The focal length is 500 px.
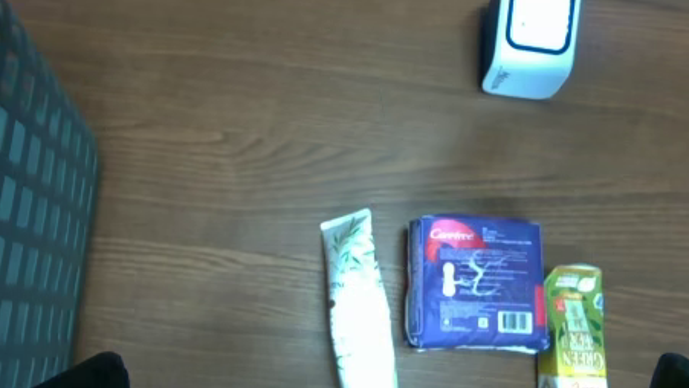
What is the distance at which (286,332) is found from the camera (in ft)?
1.581

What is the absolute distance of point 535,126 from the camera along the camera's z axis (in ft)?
1.856

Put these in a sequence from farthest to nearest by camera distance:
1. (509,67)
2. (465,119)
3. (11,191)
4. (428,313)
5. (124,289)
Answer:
(465,119), (509,67), (124,289), (428,313), (11,191)

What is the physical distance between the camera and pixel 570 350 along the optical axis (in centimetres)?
45.6

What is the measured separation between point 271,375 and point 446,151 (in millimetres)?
295

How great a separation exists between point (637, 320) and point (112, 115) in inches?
23.52

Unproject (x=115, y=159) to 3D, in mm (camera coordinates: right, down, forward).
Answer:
(-228, -34, 514)

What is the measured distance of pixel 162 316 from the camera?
1.566 ft

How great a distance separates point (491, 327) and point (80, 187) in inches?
15.13

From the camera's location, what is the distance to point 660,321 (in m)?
0.514

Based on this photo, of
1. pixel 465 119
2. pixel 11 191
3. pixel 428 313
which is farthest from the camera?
pixel 465 119

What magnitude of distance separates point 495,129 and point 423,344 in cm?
26.1

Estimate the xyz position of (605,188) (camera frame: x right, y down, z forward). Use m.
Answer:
(0.303, -0.006, 0.552)

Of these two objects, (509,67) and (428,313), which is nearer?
(428,313)

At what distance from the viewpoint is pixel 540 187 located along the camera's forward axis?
0.545m

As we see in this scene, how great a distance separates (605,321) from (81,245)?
525 millimetres

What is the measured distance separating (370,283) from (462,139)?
0.677 ft

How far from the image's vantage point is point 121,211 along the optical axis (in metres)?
0.500

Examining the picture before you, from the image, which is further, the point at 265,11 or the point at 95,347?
the point at 265,11

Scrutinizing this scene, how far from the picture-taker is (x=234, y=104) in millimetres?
541

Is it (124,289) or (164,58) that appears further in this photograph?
(164,58)

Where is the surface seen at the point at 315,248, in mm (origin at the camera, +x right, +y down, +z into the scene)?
(-28, 55, 506)

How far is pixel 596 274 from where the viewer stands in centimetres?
48.5
